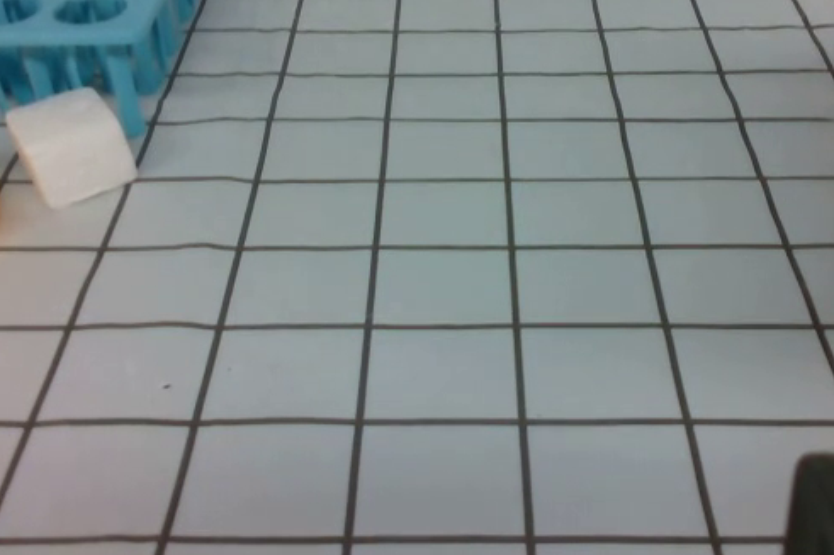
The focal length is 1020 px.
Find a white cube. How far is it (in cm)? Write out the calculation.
Position in the image: (73, 150)
Edges: (54, 97), (90, 196)
Size in pixels = √((90 - 54)² + (196 - 97)²) = 105 px
True size ≈ 3.7 cm
Distance from the camera = focal length × true size / size in pixels = 1020 × 3.7 / 105 = 35.9 cm
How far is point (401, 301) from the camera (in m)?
0.335
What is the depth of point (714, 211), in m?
0.373
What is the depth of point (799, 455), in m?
0.292
